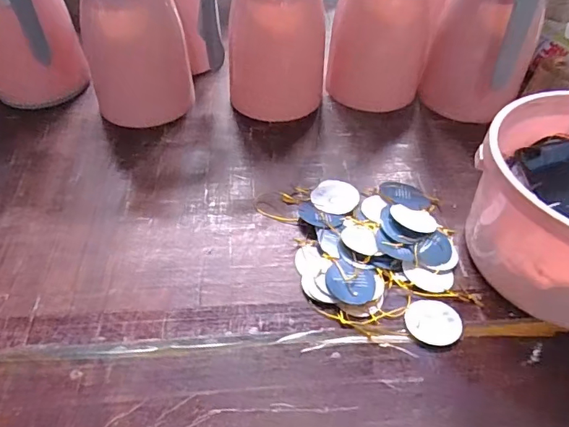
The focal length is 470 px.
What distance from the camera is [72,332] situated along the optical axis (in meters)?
0.442

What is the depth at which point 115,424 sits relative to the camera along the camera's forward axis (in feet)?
1.266

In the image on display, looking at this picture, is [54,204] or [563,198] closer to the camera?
[563,198]

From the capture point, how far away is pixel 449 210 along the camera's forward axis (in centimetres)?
56.9

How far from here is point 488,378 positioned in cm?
42.7

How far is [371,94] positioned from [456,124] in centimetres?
12.7

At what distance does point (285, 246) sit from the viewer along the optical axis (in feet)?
1.707

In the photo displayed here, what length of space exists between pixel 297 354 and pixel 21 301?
0.280 meters

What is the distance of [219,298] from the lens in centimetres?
47.3

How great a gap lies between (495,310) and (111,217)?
0.426m

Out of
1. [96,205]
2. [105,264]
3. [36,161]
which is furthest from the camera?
[36,161]

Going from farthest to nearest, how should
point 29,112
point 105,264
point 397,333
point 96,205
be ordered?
1. point 29,112
2. point 96,205
3. point 105,264
4. point 397,333

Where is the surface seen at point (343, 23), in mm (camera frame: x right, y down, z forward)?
(83, -268, 669)

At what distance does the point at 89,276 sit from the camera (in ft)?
1.600

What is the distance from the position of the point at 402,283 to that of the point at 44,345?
351 millimetres

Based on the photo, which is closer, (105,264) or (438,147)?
(105,264)

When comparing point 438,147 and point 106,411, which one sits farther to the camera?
point 438,147

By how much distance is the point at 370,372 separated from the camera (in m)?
0.424

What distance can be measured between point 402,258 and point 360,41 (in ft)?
1.100

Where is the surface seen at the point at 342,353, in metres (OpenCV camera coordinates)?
(0.053, 0.128, 0.435)

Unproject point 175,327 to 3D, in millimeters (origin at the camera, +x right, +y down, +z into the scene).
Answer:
(-104, 110, 449)

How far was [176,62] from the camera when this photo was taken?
65.8cm

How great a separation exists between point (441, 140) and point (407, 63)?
121 mm
